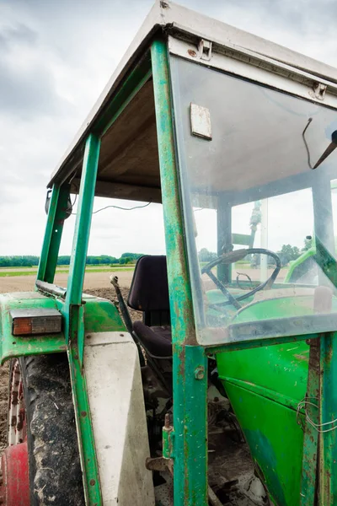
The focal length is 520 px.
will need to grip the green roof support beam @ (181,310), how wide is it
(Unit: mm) 67mm
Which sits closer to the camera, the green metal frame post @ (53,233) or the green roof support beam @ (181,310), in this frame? the green roof support beam
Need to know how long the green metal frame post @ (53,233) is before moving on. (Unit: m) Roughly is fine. 0.67m
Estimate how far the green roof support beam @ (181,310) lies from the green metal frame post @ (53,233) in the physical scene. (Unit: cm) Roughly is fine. 201cm
